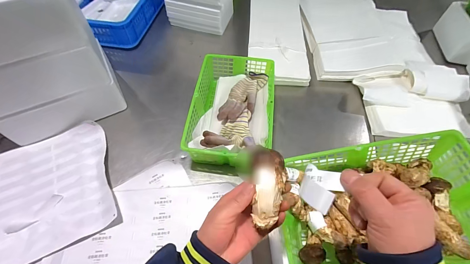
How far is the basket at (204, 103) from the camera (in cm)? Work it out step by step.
Endpoints: (227, 54), (227, 164)
Physical span ~ 32.1 cm
Apparent span = 164 - 54 = 110 px
Focal length ~ 230 px
Distance = focal length * physical span / apparent span = 230 * 32.1 / 110 = 67.1 cm
